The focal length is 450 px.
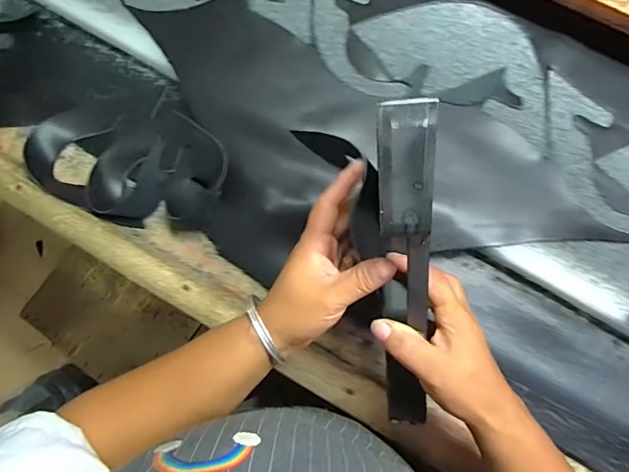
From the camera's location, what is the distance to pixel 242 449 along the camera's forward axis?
26.9 centimetres

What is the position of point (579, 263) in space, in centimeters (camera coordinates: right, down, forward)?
(28.8, 3.0, 48.6)

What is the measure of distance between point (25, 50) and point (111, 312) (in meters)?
0.912

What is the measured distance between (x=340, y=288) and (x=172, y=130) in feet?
1.123

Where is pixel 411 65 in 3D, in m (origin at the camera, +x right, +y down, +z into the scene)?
(0.116, -0.204, 0.534)

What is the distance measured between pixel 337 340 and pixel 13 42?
578 mm

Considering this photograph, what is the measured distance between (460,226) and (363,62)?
0.227m

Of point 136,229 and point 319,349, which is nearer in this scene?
point 319,349

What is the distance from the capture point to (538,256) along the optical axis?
491 millimetres

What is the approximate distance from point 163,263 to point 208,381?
0.639 ft

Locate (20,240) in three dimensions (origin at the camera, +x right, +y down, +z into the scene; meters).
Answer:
(-0.991, 0.014, 1.503)

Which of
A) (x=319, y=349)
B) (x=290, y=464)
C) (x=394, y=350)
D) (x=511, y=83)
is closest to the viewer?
(x=290, y=464)

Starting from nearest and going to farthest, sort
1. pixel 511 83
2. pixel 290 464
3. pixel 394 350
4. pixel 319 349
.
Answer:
pixel 290 464
pixel 394 350
pixel 319 349
pixel 511 83

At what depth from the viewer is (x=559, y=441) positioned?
0.464 m

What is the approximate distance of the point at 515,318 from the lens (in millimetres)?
494

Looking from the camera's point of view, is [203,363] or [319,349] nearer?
[203,363]

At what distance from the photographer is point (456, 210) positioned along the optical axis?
495mm

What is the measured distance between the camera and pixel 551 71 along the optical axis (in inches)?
20.67

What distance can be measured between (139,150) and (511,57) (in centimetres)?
46.4

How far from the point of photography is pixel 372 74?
535 mm

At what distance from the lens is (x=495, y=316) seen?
495 mm

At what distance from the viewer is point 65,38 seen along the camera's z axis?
1.990 ft

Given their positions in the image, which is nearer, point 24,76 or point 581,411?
point 581,411
